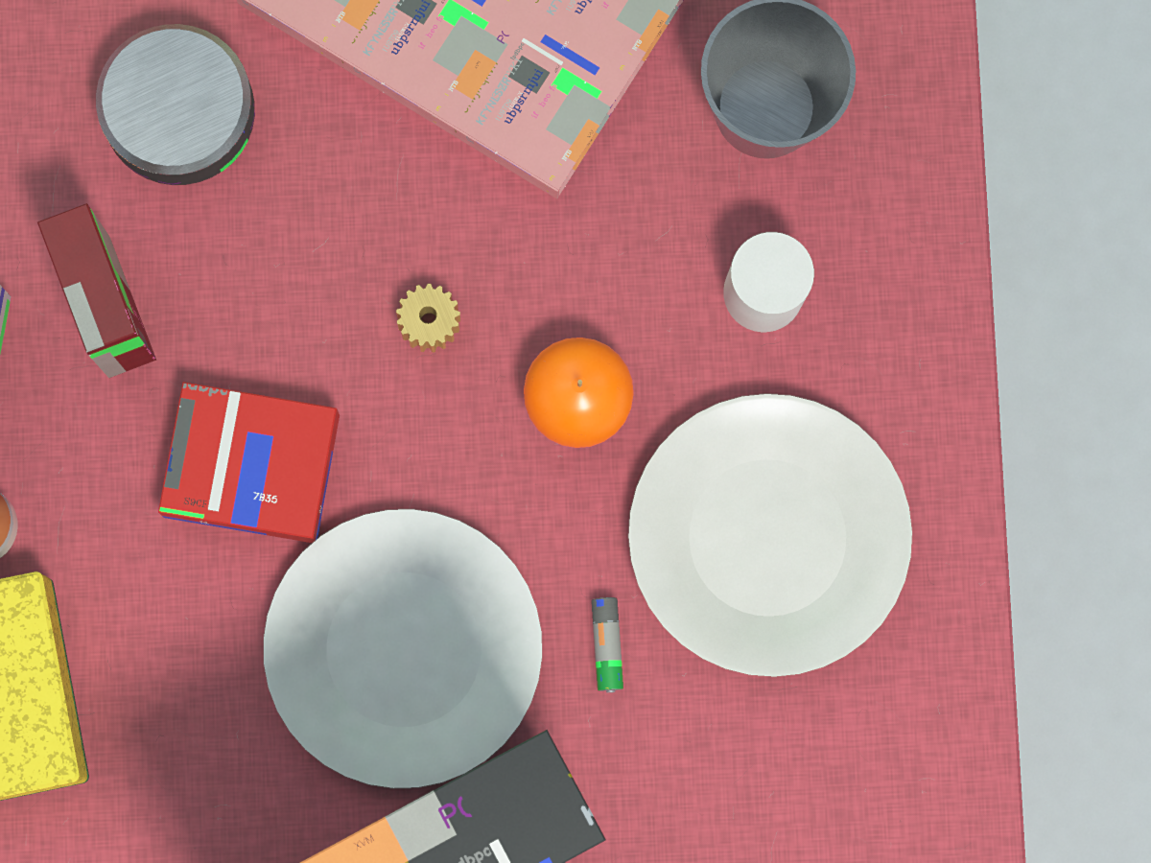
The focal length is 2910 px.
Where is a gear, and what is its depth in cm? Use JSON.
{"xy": [424, 306], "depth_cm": 159.4}
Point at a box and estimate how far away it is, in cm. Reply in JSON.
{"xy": [96, 291], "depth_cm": 152.3}
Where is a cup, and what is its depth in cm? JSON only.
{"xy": [777, 76], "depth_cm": 163.3}
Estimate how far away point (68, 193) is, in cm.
162.0
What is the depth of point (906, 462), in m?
1.609
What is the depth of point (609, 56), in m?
1.616
